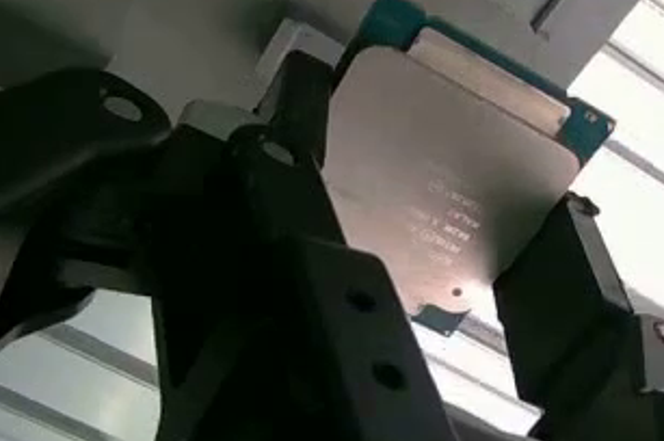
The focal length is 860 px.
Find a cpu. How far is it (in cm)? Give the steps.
Pixel: (453, 178)
Edge pixels: (333, 82), (533, 234)
Apparent size = √((533 - 333)² + (234 - 82)²) = 251 px
Physical size ≈ 4.3 cm
Depth = focal length × physical size / apparent size = 860 × 4.3 / 251 = 14.7 cm
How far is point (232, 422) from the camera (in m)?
0.080
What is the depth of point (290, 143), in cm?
11.5
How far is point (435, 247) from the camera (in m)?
0.147
